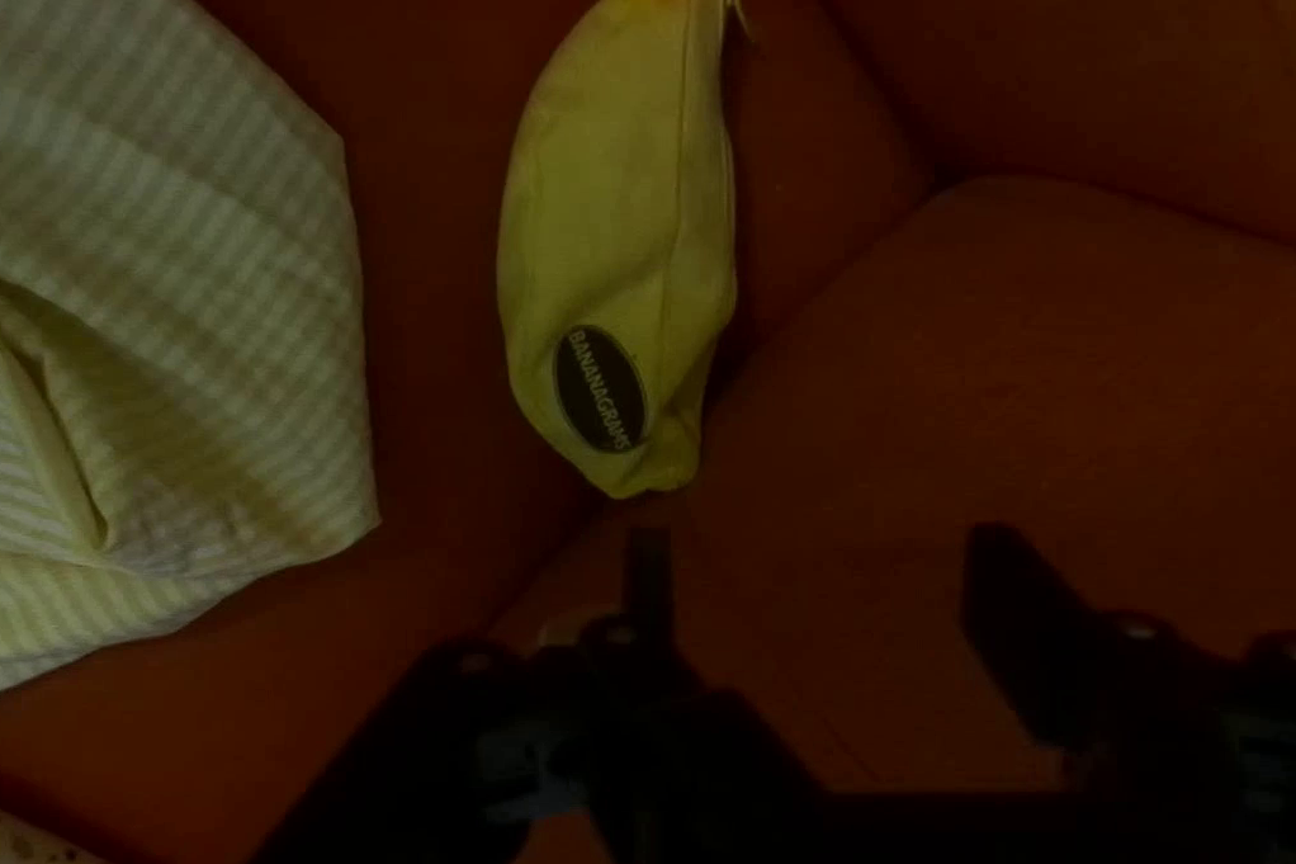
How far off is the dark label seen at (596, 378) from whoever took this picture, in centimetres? 34.8
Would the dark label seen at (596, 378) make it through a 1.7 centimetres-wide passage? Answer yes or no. no
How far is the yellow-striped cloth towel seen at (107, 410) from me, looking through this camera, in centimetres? 29.2
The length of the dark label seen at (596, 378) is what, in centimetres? 5.0
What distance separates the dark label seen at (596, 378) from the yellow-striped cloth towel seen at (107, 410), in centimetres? 16.1
